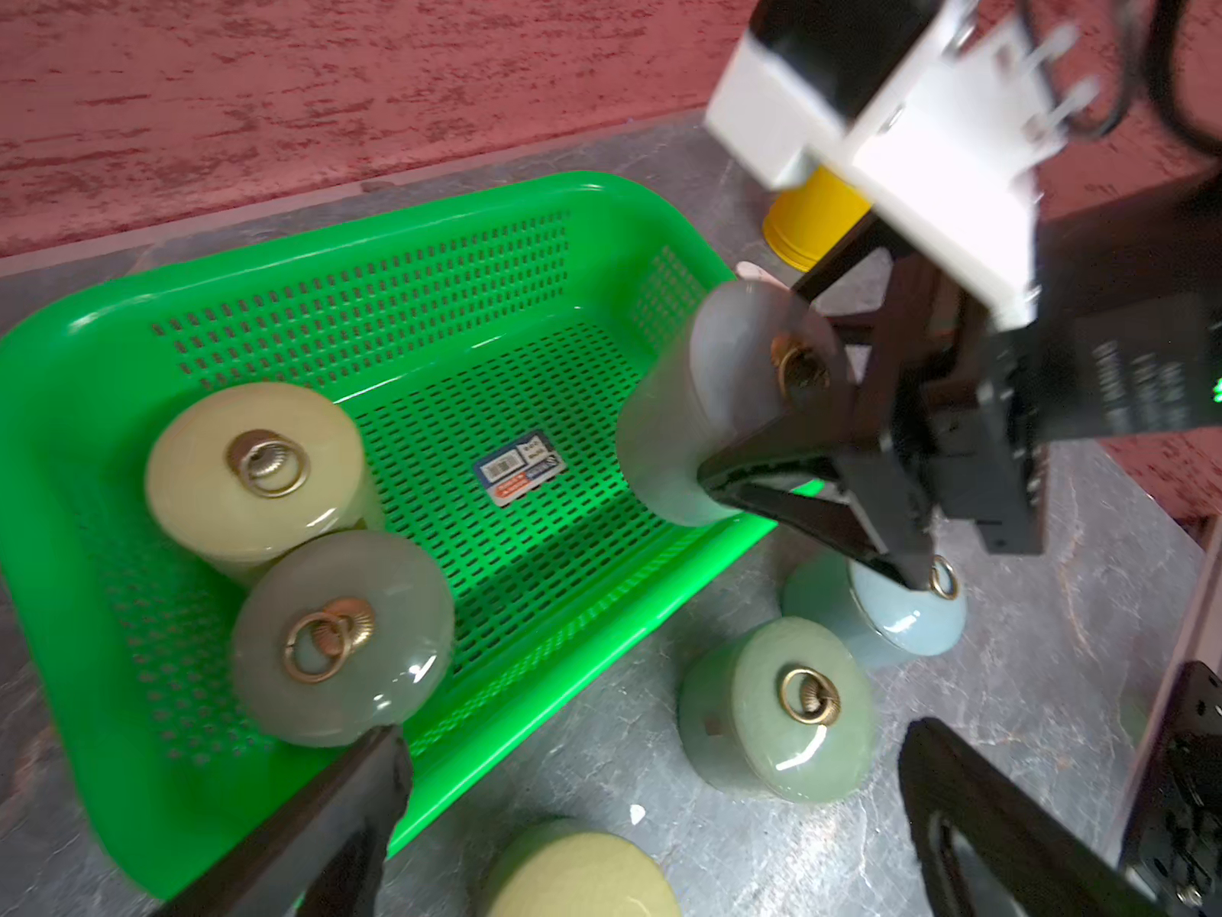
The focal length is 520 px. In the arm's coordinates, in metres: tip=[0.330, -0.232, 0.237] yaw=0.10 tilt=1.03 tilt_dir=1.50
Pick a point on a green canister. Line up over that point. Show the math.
Green canister: at (774, 695)
Where the gripper would land: (540, 771)
Error right in the picture ≈ 0.100 m
Error up in the picture ≈ 0.029 m
Picture right, in the arm's axes = (cos(yaw), sin(yaw)) = (cos(0.10), sin(0.10)) = (0.995, 0.100)
Picture up, in the arm's axes = (-sin(yaw), cos(yaw)) = (-0.100, 0.995)
Move = error right × picture right + error up × picture up = 0.100 × (0.995, 0.100) + 0.029 × (-0.100, 0.995) = (0.097, 0.039) m
New position = tip + move = (0.330, -0.232) + (0.097, 0.039) = (0.427, -0.193) m
Distance to move = √(0.097² + 0.039²) = 0.105 m
Lined up to begin with (within 0.02 m)? 0.105 ≥ 0.02, so no
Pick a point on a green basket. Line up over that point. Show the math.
Green basket: at (479, 316)
Where the gripper would land: (540, 771)
Error right in the picture ≈ -0.076 m
Error up in the picture ≈ 0.271 m
Picture right, in the arm's axes = (cos(yaw), sin(yaw)) = (cos(0.10), sin(0.10)) = (0.995, 0.100)
Picture up, in the arm's axes = (-sin(yaw), cos(yaw)) = (-0.100, 0.995)
Move = error right × picture right + error up × picture up = -0.076 × (0.995, 0.100) + 0.271 × (-0.100, 0.995) = (-0.103, 0.262) m
New position = tip + move = (0.330, -0.232) + (-0.103, 0.262) = (0.227, 0.030) m
Distance to move = √((-0.103)² + 0.262²) = 0.282 m
Lined up to begin with (within 0.02 m)? 0.282 ≥ 0.02, so no
